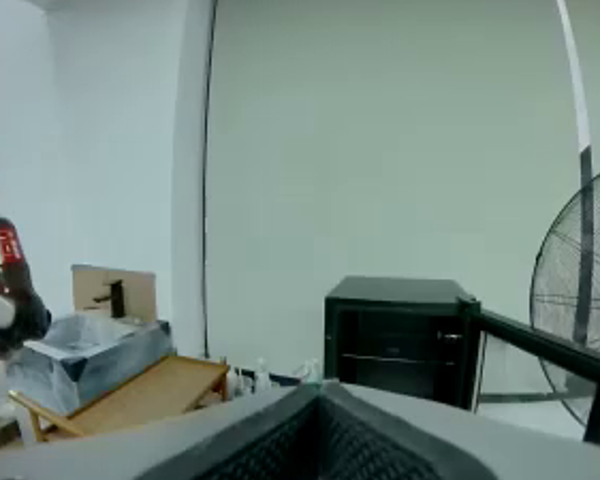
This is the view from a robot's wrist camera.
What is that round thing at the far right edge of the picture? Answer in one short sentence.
It is a large fan with a wire guard.
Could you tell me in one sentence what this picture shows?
A wide-angle view of a room shows a small black fridge with its door open, a large fan on the right, and a dark bottle near a grey basin with a black tap and a wooden table on the left.
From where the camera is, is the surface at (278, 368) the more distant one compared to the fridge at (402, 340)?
Yes
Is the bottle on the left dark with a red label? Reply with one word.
Yes
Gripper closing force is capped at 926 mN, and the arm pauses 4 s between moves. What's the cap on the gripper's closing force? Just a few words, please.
926 mN
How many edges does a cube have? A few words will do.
Twelve edges
